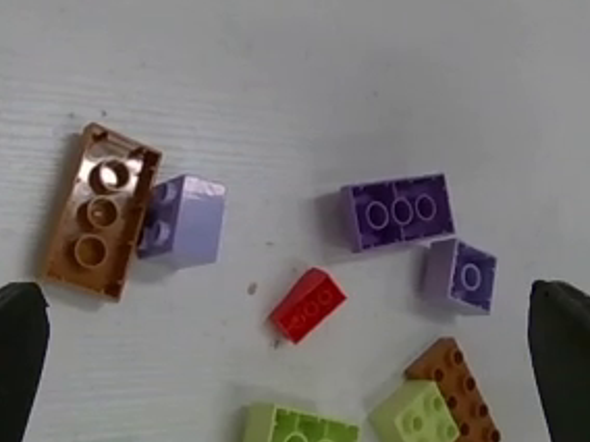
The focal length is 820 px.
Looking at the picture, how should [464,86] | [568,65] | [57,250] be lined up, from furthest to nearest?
[568,65], [464,86], [57,250]

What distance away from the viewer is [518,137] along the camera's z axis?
48.2cm

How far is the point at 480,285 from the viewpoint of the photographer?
42.2 centimetres

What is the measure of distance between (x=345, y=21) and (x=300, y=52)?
3.7 cm

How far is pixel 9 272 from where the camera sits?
303 millimetres

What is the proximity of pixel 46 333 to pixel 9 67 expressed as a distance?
0.19 metres

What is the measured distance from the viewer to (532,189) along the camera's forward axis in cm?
48.3

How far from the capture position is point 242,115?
0.37 m

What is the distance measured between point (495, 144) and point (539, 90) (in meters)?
0.06

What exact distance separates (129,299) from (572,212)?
0.980 feet

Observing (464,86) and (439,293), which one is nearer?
(439,293)

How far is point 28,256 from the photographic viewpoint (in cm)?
30.8

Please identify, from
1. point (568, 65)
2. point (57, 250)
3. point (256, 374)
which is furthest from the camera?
point (568, 65)

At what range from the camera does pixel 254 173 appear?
0.37 metres

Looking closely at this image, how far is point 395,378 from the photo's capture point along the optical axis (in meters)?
0.40

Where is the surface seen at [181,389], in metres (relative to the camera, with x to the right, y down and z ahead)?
(-0.046, 0.069, 0.337)

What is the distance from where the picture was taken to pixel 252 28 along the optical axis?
15.01 inches

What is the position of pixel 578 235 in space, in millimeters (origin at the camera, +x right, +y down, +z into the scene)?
(177, 9, 503)

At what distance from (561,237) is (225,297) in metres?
0.24

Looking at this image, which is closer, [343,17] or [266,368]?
[266,368]

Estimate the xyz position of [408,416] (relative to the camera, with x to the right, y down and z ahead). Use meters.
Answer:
(0.053, 0.092, 0.382)

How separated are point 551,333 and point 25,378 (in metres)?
0.09

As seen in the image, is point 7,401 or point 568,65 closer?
point 7,401
